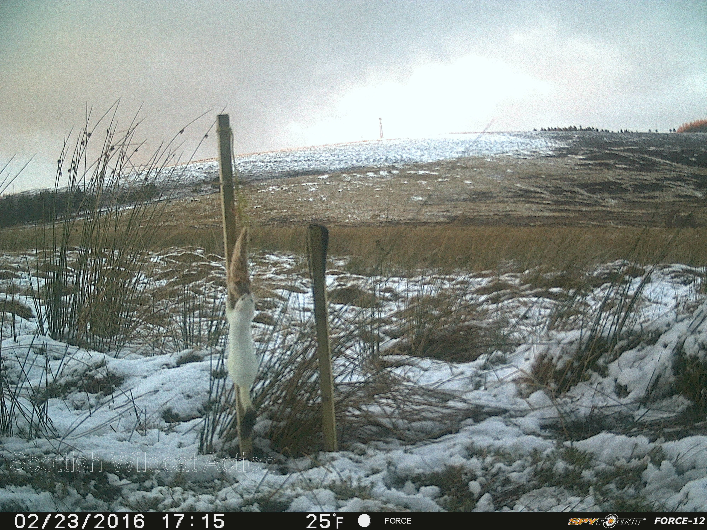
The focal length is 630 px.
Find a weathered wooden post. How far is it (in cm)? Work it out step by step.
Location: (230, 238)
Opposite edges: (222, 114), (245, 456)
Apparent size = √((245 - 222)² + (456 - 114)²) = 343 px
Actual size ≈ 90.0 cm
Depth = focal length × actual size / apparent size = 630 × 90.0 / 343 = 165.3 cm
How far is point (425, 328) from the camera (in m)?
2.249
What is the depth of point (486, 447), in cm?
188.2
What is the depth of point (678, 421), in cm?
195.4
